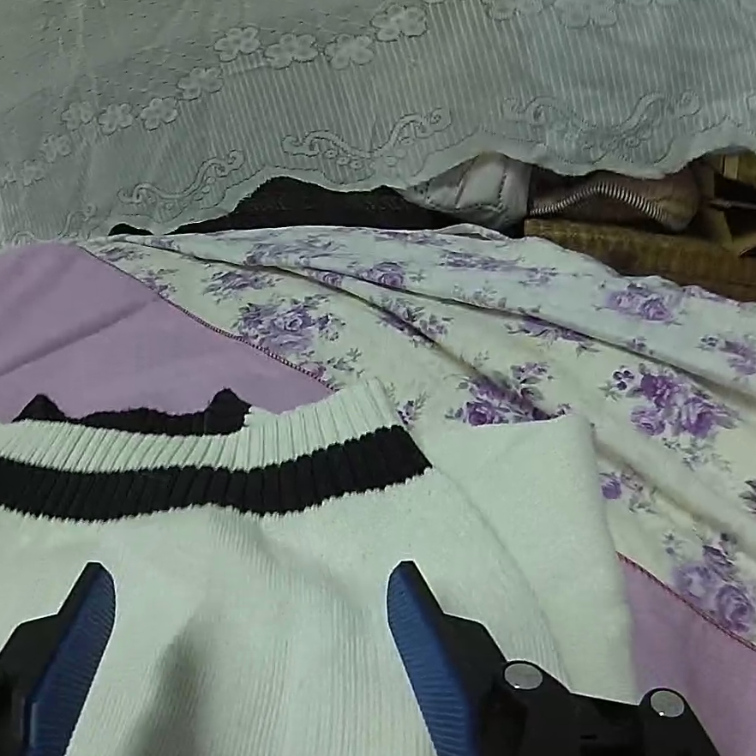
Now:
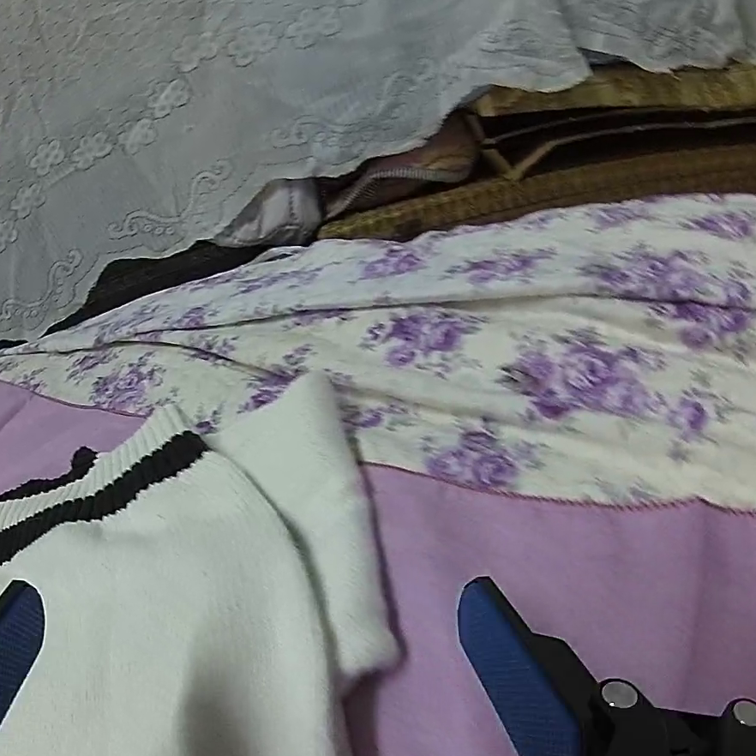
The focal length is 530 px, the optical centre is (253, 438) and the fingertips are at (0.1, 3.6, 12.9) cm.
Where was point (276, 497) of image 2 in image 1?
[524, 571]
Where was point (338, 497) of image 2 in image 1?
[604, 600]
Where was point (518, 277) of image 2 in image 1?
out of view
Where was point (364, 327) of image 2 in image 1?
[609, 368]
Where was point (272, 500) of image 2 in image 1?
[520, 572]
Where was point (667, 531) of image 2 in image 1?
out of view
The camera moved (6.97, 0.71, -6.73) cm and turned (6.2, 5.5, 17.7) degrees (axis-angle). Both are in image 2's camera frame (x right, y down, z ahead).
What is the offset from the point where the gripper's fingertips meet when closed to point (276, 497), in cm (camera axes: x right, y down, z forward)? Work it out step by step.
Same point in image 1: (524, 571)
Lens distortion: too large to triangulate
Depth ≈ 20.4 cm
Right of the camera = (x − centre x) × depth ÷ focal length = (276 − 253) × 20.4 ÷ 530 = 0.9 cm
Down from the camera = (y − centre y) × depth ÷ focal length = (497 − 438) × 20.4 ÷ 530 = 2.3 cm
From the fingertips = (right, down, depth) − fingertips = (0.9, 2.3, 20.4) − (0.1, 3.6, 12.9) = (0.8, -1.3, 7.5) cm
Between the fingers? no
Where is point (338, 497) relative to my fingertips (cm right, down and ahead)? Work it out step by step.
Same point in image 1: (604, 600)
Lens distortion: too large to triangulate
Depth ≈ 19.3 cm
Right of the camera = (x − centre x) × depth ÷ focal length = (338 − 253) × 19.3 ÷ 530 = 3.1 cm
Down from the camera = (y − centre y) × depth ÷ focal length = (497 − 438) × 19.3 ÷ 530 = 2.1 cm
From the fingertips = (right, down, depth) − fingertips = (3.1, 2.1, 19.3) − (0.1, 3.6, 12.9) = (3.0, -1.5, 6.4) cm
Between the fingers? no
